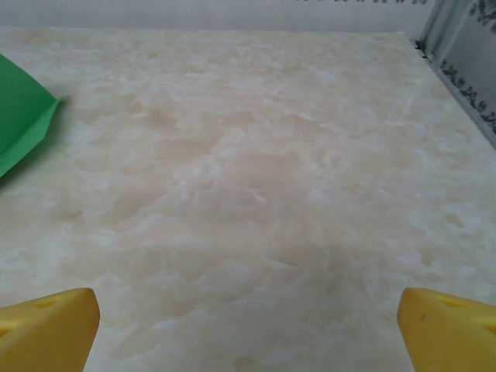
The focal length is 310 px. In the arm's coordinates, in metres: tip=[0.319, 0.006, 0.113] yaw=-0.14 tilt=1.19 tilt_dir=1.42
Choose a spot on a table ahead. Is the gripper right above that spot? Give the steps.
Table ahead: pixel (249, 190)
Going straight down, the gripper lands: below the picture
Error right in the picture ≈ 0.002 m
Error up in the picture ≈ 0.136 m
Picture right, in the arm's axes = (cos(yaw), sin(yaw)) = (cos(-0.14), sin(-0.14)) = (0.990, -0.140)
Picture up, in the arm's axes = (-sin(yaw), cos(yaw)) = (0.140, 0.990)
Move = error right × picture right + error up × picture up = 0.002 × (0.990, -0.140) + 0.136 × (0.140, 0.990) = (0.021, 0.134) m
New position = tip + move = (0.319, 0.006) + (0.021, 0.134) = (0.340, 0.140) m
Distance to move = √(0.021² + 0.134²) = 0.136 m
Lined up (within 0.02 m)? 0.136 ≥ 0.02, so no
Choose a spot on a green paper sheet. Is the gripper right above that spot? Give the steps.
Green paper sheet: pixel (28, 106)
Going straight down, the gripper lands: below the picture
Error right in the picture ≈ -0.216 m
Error up in the picture ≈ 0.226 m
Picture right, in the arm's axes = (cos(yaw), sin(yaw)) = (cos(-0.14), sin(-0.14)) = (0.990, -0.140)
Picture up, in the arm's axes = (-sin(yaw), cos(yaw)) = (0.140, 0.990)
Move = error right × picture right + error up × picture up = -0.216 × (0.990, -0.140) + 0.226 × (0.140, 0.990) = (-0.182, 0.254) m
New position = tip + move = (0.319, 0.006) + (-0.182, 0.254) = (0.137, 0.260) m
Distance to move = √((-0.182)² + 0.254²) = 0.312 m
Lined up (within 0.02 m)? 0.312 ≥ 0.02, so no
